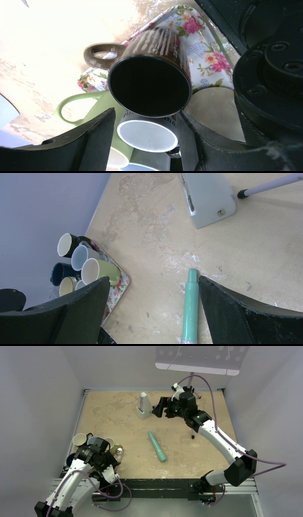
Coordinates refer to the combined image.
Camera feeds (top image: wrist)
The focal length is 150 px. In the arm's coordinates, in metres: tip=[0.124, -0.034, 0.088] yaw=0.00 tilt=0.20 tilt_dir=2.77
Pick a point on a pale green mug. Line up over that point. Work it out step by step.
Pale green mug: at (100, 105)
Where the gripper would land: (145, 111)
Offset right in the image ≈ -0.070 m
Offset up in the image ≈ -0.043 m (as if seen from straight overhead; perspective puts the point's pixel above the landing spot)
Image right, in the arm's axes = (cos(yaw), sin(yaw)) = (cos(0.00), sin(0.00)) = (1.000, 0.000)
Image up, in the arm's axes = (-sin(yaw), cos(yaw)) = (0.000, 1.000)
Move = offset right × image right + offset up × image up = -0.070 × (1.000, 0.000) + (-0.043) × (0.000, 1.000) = (-0.070, -0.043) m
New position = tip + move = (0.124, -0.034) + (-0.070, -0.043) = (0.054, -0.077) m
Length of the move = √((-0.070)² + (-0.043)²) = 0.082 m
Lined up to begin with (within 0.02 m)? 0.082 ≥ 0.02, so no
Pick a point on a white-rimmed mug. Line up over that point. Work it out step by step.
White-rimmed mug: at (148, 133)
Where the gripper would land: (145, 111)
Offset right in the image ≈ 0.004 m
Offset up in the image ≈ -0.029 m
Image right, in the arm's axes = (cos(yaw), sin(yaw)) = (cos(0.00), sin(0.00)) = (1.000, 0.000)
Image up, in the arm's axes = (-sin(yaw), cos(yaw)) = (0.000, 1.000)
Move = offset right × image right + offset up × image up = 0.004 × (1.000, 0.000) + (-0.029) × (0.000, 1.000) = (0.004, -0.029) m
New position = tip + move = (0.124, -0.034) + (0.004, -0.029) = (0.128, -0.063) m
Length of the move = √(0.004² + (-0.029)²) = 0.029 m
Lined up to begin with (within 0.02 m)? 0.029 ≥ 0.02, so no
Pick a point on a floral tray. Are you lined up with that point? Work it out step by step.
Floral tray: at (210, 67)
Where the gripper would land: (145, 111)
Offset right in the image ≈ 0.067 m
Offset up in the image ≈ 0.005 m
Image right, in the arm's axes = (cos(yaw), sin(yaw)) = (cos(0.00), sin(0.00)) = (1.000, 0.000)
Image up, in the arm's axes = (-sin(yaw), cos(yaw)) = (0.000, 1.000)
Move = offset right × image right + offset up × image up = 0.067 × (1.000, 0.000) + 0.005 × (0.000, 1.000) = (0.067, 0.005) m
New position = tip + move = (0.124, -0.034) + (0.067, 0.005) = (0.191, -0.029) m
Length of the move = √(0.067² + 0.005²) = 0.067 m
Lined up (within 0.02 m)? 0.067 ≥ 0.02, so no
